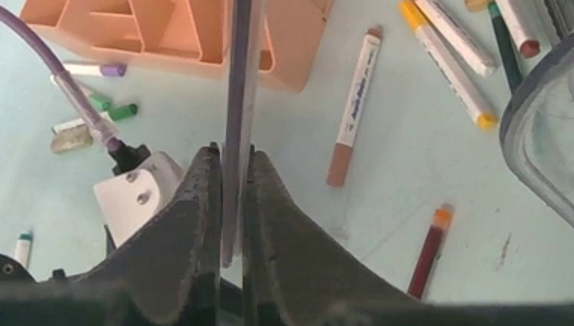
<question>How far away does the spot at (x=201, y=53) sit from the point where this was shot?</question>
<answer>54.2 centimetres</answer>
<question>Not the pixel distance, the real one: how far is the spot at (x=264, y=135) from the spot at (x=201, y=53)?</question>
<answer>8.8 centimetres</answer>
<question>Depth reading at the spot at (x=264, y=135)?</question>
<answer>53.4 centimetres</answer>
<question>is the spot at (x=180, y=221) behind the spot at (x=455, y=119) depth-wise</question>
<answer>no</answer>
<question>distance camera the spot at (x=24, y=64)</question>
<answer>78.9 centimetres</answer>
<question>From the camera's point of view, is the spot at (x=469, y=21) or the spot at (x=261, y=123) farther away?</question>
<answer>the spot at (x=261, y=123)</answer>
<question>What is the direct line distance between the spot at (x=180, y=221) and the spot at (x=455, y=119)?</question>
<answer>36.9 centimetres</answer>
